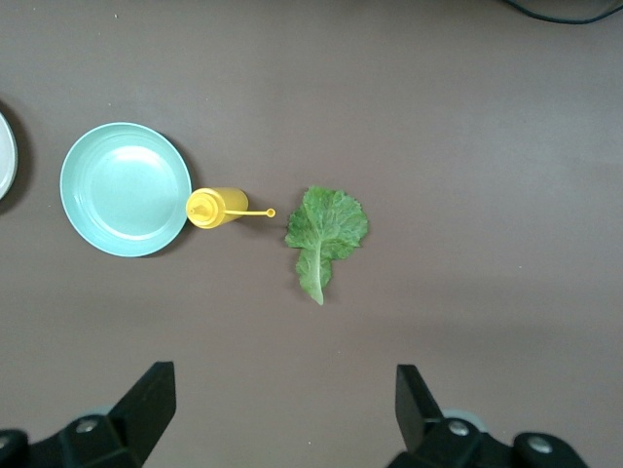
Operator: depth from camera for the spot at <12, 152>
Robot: 22.0 in.
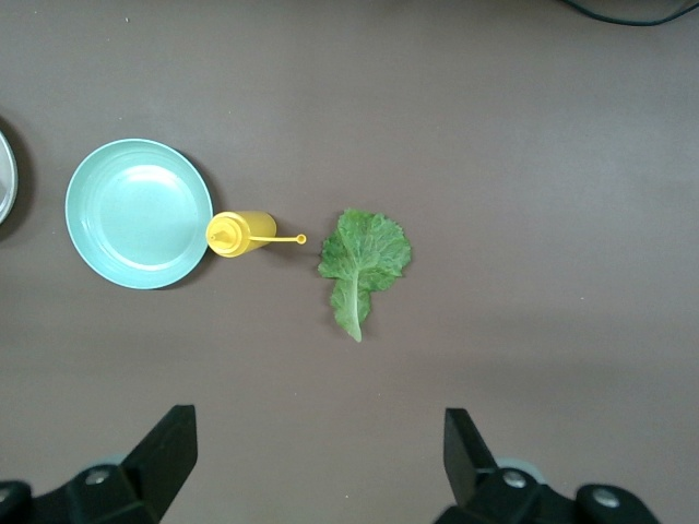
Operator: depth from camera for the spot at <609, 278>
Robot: 22.8 in.
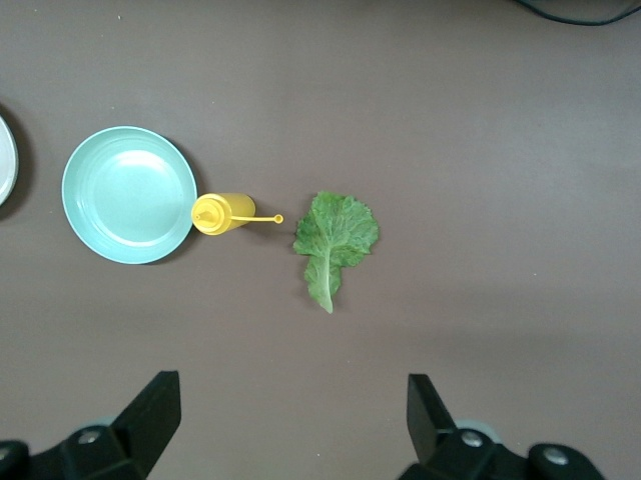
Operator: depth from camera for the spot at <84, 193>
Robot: 22.6 in.
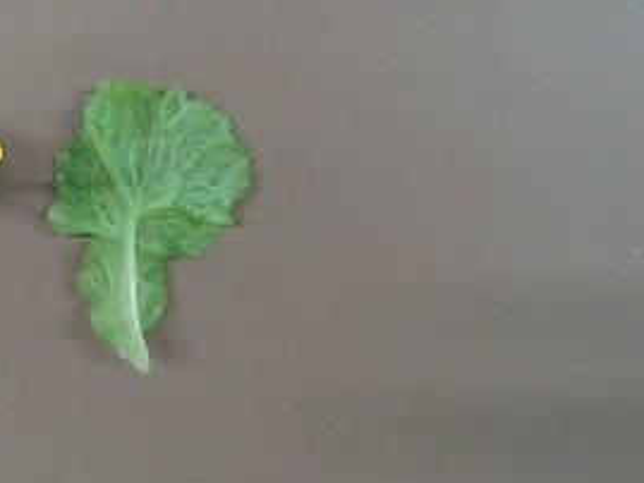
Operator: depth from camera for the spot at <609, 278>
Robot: 24.4 in.
